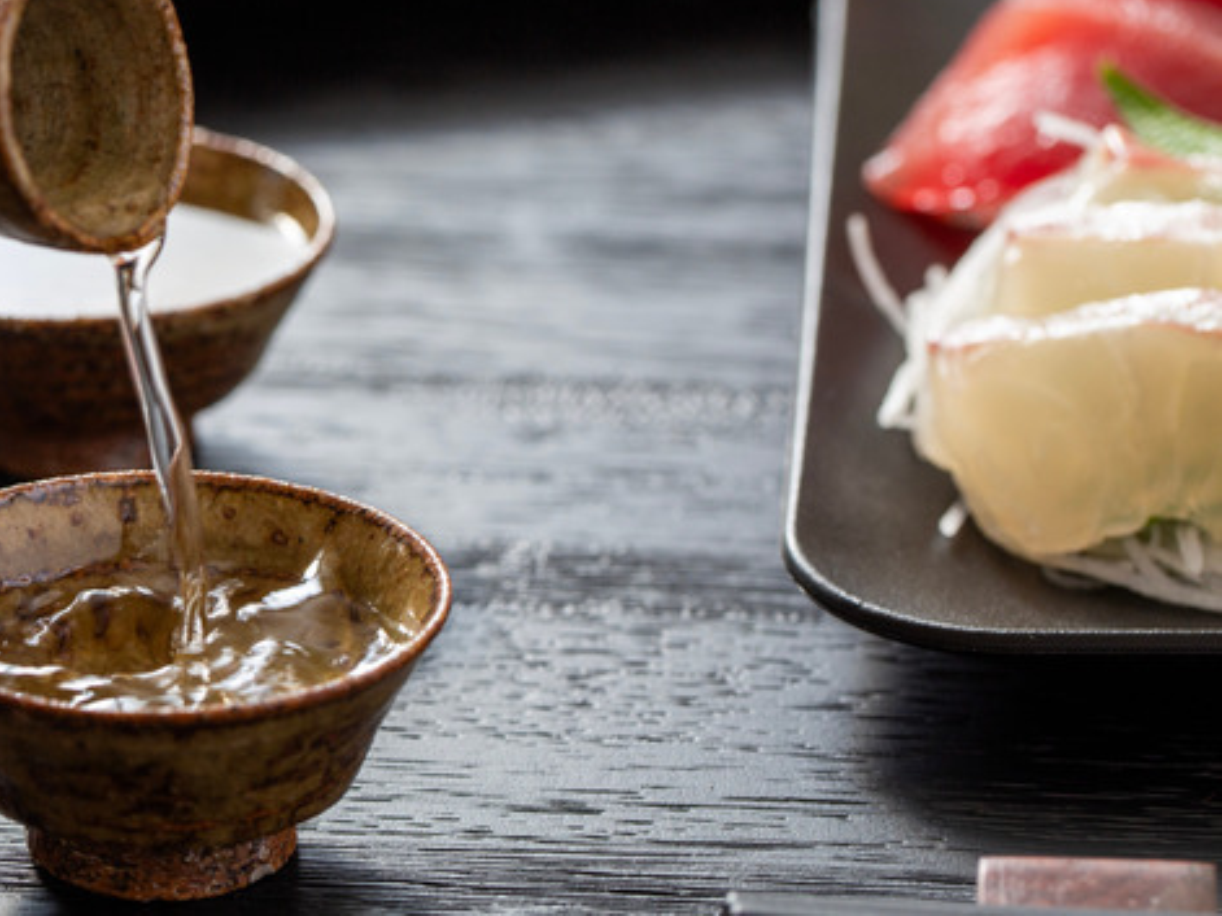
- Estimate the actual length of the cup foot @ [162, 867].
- Approximately 26 millimetres.
